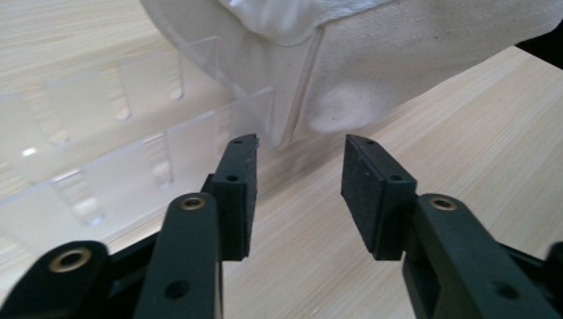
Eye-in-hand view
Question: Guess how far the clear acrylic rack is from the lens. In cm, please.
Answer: 19.7 centimeters

